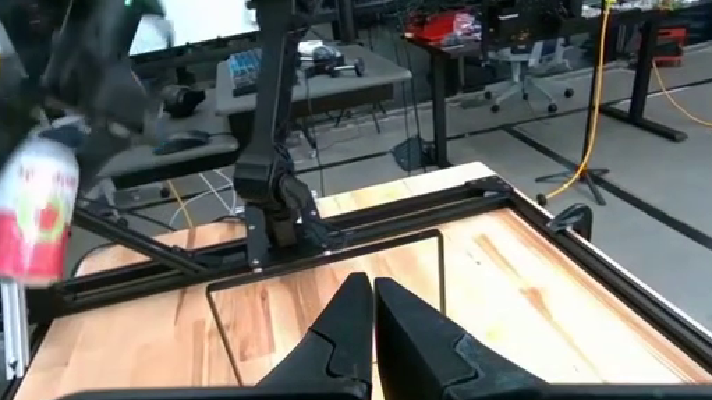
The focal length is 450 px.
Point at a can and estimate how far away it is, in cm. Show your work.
Position in the image: (31, 193)
Edge pixels: (15, 280), (38, 138)
Size in the image = √((38 - 15)² + (280 - 138)²) = 144 px
Actual size ≈ 12.1 cm
Depth = focal length × actual size / size in the image = 450 × 12.1 / 144 = 37.8 cm
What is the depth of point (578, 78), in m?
3.58
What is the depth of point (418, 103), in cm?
354.8
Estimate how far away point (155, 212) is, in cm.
289.4
